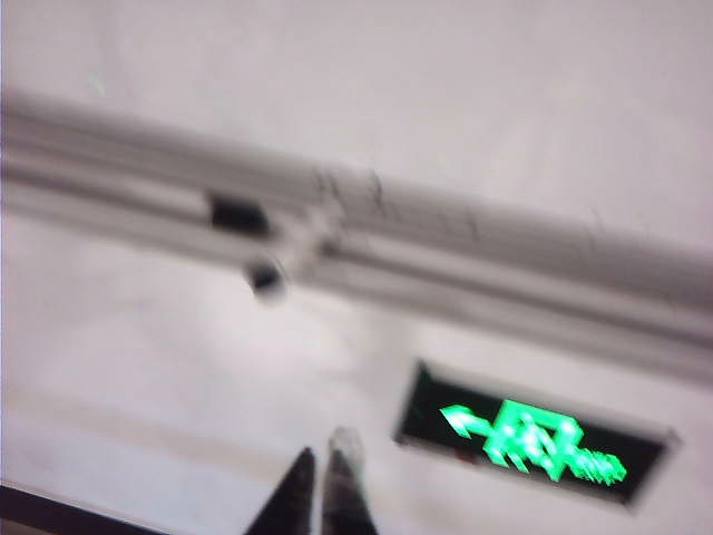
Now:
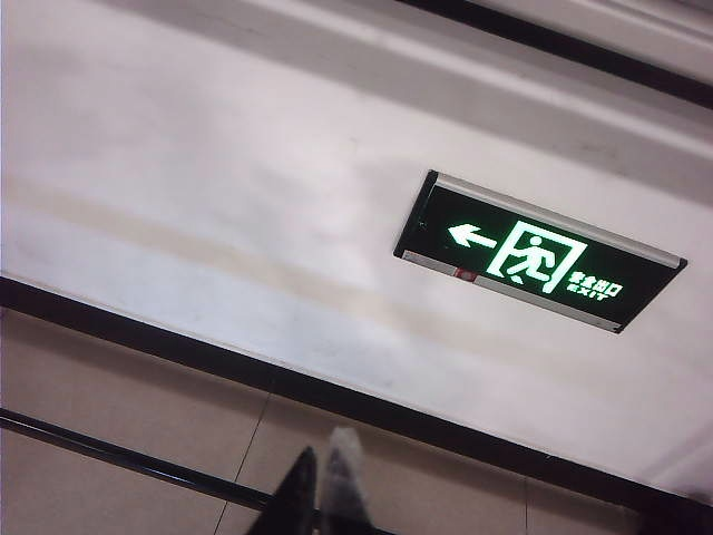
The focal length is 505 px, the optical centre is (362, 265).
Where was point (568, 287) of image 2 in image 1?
[574, 473]
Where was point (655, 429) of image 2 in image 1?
out of view
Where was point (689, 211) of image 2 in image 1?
[667, 389]
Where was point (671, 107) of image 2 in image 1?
[625, 302]
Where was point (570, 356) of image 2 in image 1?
out of view
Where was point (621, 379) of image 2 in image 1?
out of view
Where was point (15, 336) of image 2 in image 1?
out of view
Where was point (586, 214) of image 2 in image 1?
[573, 397]
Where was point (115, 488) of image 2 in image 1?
out of view
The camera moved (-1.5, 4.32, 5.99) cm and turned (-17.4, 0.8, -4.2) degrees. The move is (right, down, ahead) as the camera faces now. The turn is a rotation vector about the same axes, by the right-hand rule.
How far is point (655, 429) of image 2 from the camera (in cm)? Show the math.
Same point in image 1: out of view, so can't triangulate
Depth by eye ~ 78.0 cm
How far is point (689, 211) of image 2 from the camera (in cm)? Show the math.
Same point in image 1: (667, 389)
Lens distortion: small
With the camera's turn undone = (667, 389) rotated by (17.4, -0.8, 4.2) degrees = (644, 254)
Disparity in x = 644 - 689 = -45 px
Pixels from centre = 644 - 362 = 282 px
Depth = (focal length * move right - pixels from centre * move ahead) / disparity = (505 * (-1.5) - 282 * 5.99) / (-45) = (-757.5 - 1689.18) / (-45) = -2446.68 / (-45) = 54.4 cm
